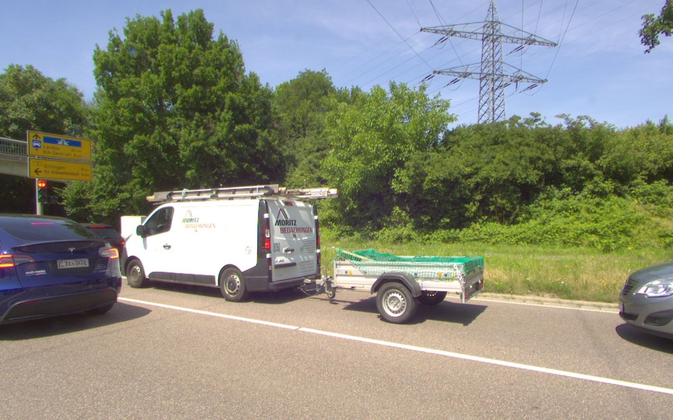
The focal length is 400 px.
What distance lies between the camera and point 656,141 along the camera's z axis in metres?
18.4

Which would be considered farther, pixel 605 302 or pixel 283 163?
pixel 283 163

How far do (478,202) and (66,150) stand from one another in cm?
2150

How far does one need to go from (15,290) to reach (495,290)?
8.06m

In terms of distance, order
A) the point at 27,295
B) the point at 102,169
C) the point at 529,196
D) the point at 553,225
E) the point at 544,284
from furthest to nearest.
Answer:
1. the point at 102,169
2. the point at 529,196
3. the point at 553,225
4. the point at 544,284
5. the point at 27,295

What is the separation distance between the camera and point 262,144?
81.5ft

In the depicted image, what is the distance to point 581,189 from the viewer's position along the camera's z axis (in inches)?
712

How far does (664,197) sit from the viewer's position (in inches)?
645

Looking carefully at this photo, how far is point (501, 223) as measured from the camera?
17947 millimetres

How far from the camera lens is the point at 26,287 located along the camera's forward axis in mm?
5033

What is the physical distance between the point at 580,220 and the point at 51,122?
39.7 meters

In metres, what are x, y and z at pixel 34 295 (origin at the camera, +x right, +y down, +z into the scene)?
(-3.84, 1.04, 5.11)

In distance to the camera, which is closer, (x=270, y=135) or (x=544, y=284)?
(x=544, y=284)

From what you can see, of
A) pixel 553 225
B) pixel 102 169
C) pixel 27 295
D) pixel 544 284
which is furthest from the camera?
pixel 102 169

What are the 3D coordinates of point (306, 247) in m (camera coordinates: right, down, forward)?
(-0.61, 0.73, 8.24)

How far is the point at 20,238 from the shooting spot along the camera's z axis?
17.2 ft

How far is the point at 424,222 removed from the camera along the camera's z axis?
18.7 m

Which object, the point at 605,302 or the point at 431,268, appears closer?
the point at 431,268

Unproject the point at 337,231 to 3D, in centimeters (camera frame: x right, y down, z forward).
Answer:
(4, 113, 2237)

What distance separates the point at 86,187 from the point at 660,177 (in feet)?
116

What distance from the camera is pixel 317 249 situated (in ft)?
28.4

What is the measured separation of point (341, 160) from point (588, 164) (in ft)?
36.8

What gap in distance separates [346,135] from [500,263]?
1262cm
